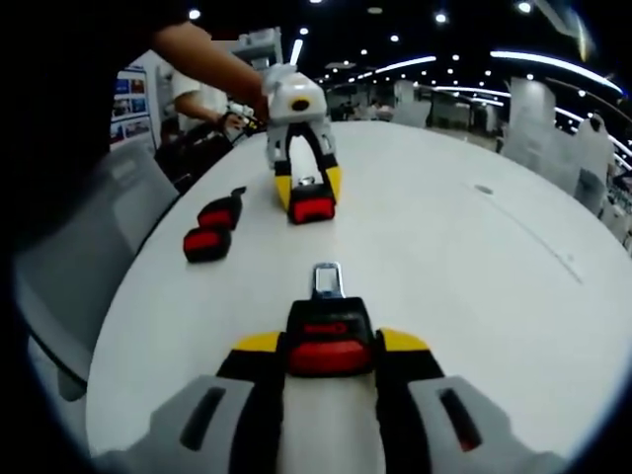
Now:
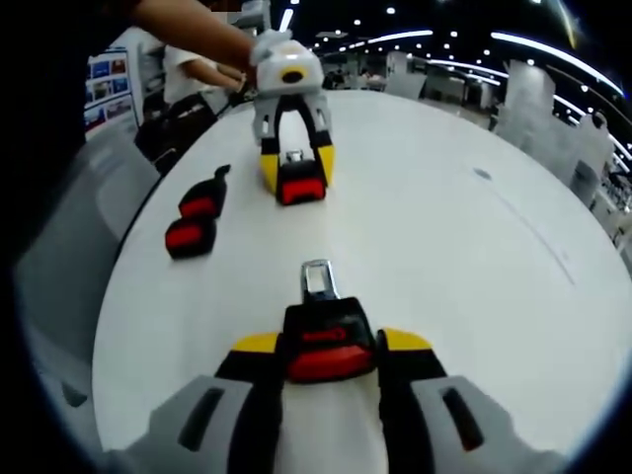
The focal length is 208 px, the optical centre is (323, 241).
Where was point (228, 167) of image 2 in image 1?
[244, 188]
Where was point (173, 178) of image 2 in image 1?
[190, 197]
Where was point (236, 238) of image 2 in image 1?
[250, 248]
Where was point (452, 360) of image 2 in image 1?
[458, 358]
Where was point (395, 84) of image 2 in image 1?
[403, 113]
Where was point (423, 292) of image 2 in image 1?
[425, 294]
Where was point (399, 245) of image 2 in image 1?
[402, 254]
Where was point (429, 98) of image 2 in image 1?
[436, 126]
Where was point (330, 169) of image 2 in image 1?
[338, 188]
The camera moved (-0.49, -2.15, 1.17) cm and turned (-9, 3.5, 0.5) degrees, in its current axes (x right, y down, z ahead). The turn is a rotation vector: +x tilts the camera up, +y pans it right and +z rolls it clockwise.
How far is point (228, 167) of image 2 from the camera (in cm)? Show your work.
Same point in image 1: (244, 188)
Lens distortion: too large to triangulate
Depth ~ 30.7 cm
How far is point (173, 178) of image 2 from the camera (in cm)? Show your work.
Same point in image 1: (190, 197)
Lens distortion: too large to triangulate
Depth ~ 33.3 cm
